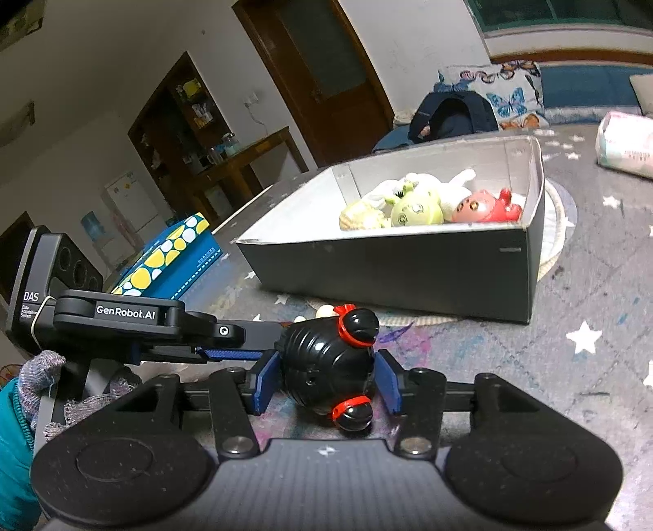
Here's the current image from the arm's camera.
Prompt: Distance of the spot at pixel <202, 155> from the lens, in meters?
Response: 3.627 m

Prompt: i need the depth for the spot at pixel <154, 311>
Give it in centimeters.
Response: 13.8 cm

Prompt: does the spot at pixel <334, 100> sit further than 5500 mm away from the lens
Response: No

